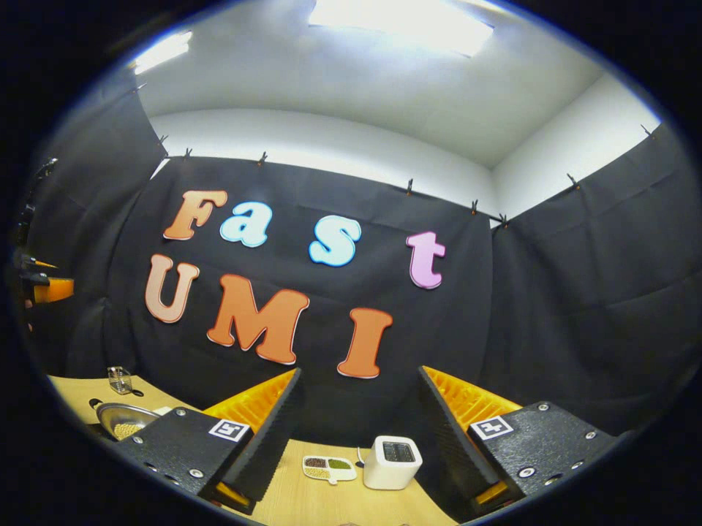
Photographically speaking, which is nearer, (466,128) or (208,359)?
(208,359)

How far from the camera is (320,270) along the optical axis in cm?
91.4

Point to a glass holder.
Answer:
[119, 380]

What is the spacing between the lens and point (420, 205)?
118.5cm

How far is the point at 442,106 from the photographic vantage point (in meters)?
1.918

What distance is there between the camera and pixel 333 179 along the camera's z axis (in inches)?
45.33

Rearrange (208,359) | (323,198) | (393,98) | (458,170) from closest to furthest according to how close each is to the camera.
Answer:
(208,359)
(323,198)
(393,98)
(458,170)

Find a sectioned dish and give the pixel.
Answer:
(327, 467)

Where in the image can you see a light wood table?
(306, 497)

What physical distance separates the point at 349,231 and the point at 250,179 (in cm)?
61.4

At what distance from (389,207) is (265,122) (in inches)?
83.64

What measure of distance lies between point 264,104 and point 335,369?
316.3 centimetres

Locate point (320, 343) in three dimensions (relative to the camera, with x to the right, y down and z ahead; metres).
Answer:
(-0.112, 0.331, 0.797)

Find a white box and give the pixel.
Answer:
[392,462]

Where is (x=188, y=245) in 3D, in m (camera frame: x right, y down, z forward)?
(-0.720, -0.091, 0.853)

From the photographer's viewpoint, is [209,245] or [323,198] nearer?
[209,245]

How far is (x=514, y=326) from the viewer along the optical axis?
0.823m

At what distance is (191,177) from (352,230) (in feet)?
3.252

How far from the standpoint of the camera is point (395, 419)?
71.6 centimetres

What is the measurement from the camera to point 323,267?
92.3 cm

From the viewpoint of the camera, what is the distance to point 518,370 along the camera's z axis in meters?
0.675
